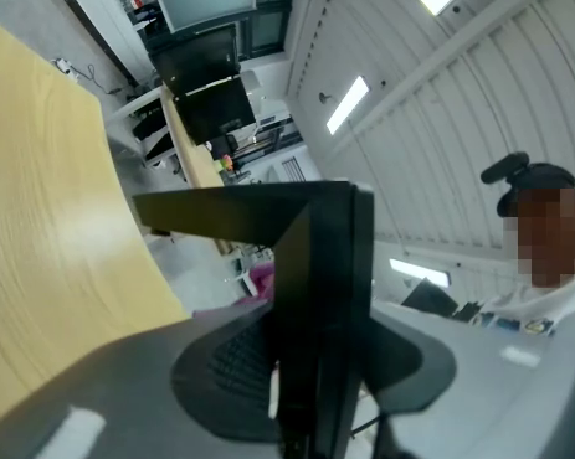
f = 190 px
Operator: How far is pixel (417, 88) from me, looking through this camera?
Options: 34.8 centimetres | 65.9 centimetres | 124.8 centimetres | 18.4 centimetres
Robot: 124.8 centimetres
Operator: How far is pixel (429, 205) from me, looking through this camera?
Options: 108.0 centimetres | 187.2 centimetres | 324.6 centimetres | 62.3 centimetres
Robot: 187.2 centimetres
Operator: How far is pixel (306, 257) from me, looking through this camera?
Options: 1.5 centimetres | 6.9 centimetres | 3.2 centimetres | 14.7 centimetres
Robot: 6.9 centimetres
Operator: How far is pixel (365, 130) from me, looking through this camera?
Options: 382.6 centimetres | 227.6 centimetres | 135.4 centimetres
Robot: 227.6 centimetres
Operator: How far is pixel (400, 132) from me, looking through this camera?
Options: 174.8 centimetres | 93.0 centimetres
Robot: 174.8 centimetres
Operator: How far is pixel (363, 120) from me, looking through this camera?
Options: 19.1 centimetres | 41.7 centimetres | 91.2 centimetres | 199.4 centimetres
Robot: 199.4 centimetres
